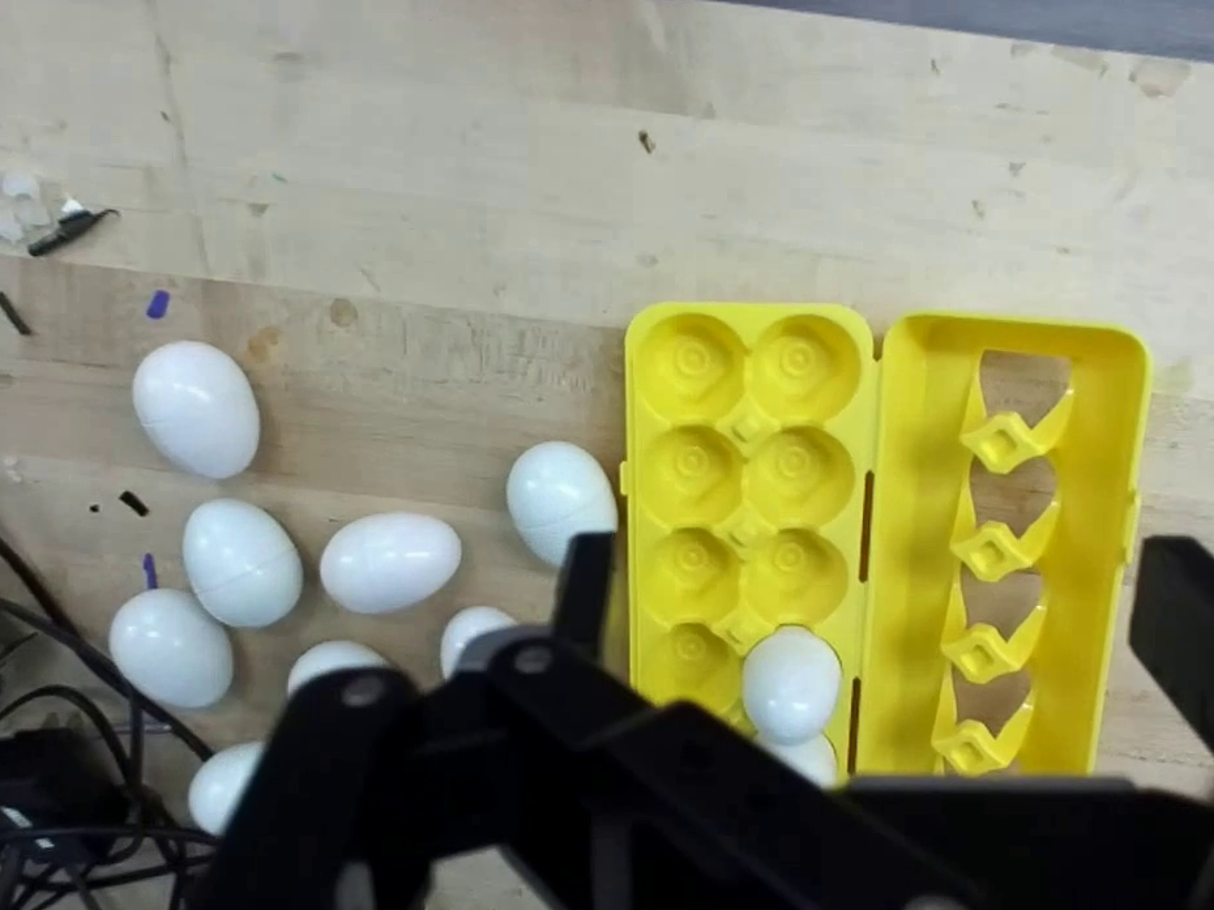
> Is the smooth white egg more than 2 cm wide, edge to edge?
(A) No
(B) Yes
B
> Determine the distance from the open yellow plastic egg holder at (748, 496) to the smooth white egg at (791, 682).
(A) 8 cm
(B) 21 cm
(C) 13 cm
(D) 5 cm
A
